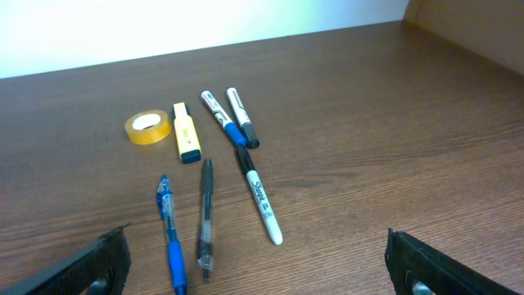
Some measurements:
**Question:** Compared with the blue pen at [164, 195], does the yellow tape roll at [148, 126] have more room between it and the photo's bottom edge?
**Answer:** yes

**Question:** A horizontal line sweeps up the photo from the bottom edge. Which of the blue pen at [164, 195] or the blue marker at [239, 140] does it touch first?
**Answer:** the blue pen

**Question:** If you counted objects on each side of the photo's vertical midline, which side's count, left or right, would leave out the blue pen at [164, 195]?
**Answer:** right

